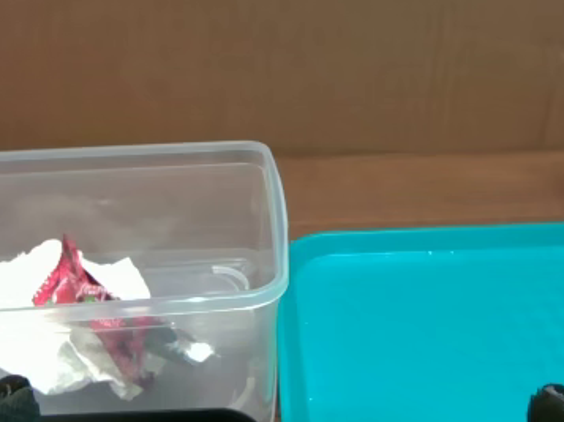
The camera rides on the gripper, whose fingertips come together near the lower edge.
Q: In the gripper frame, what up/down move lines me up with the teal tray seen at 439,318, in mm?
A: down: 144 mm
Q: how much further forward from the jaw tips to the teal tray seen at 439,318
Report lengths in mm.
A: 220 mm
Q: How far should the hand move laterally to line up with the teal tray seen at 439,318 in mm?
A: right: 106 mm
